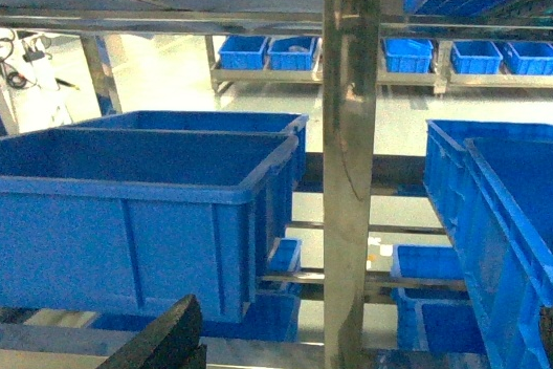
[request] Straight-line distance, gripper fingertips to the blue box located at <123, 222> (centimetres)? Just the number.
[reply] 41.6
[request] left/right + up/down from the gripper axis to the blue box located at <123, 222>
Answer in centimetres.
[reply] 23.4 to the left, 17.0 down
